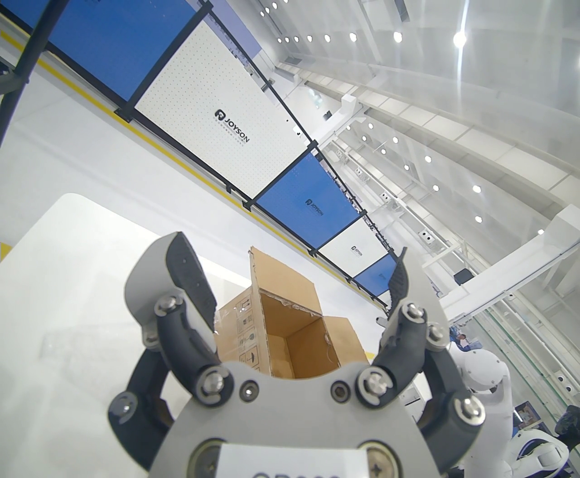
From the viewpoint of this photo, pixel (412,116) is 5936 mm away.
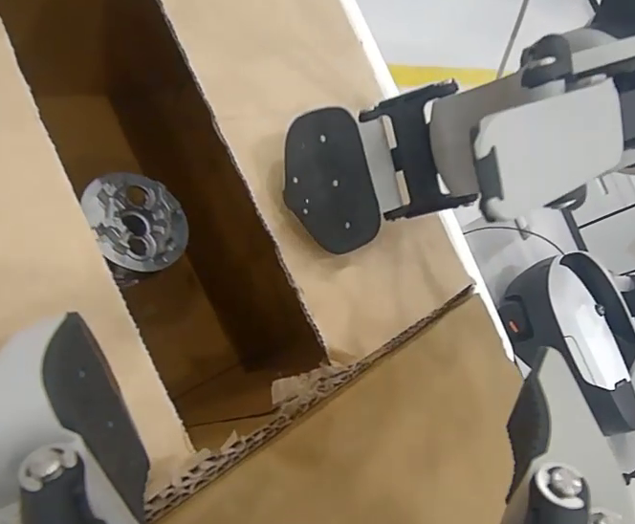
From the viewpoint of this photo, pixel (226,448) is 137 mm away.
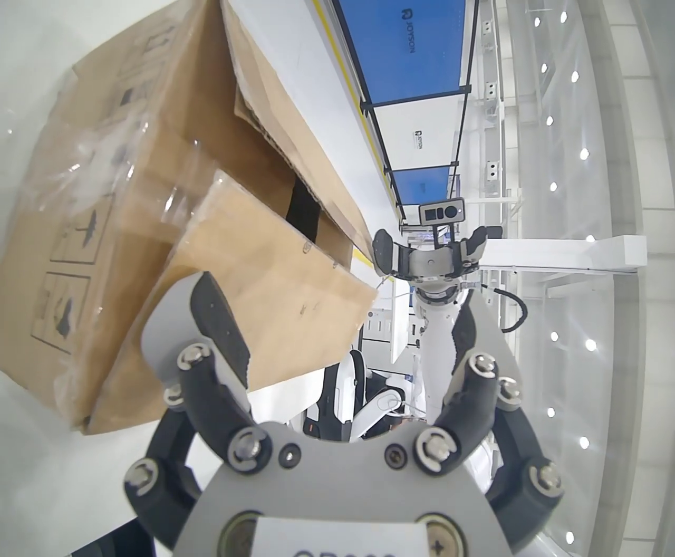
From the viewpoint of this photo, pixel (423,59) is 2190 mm away.
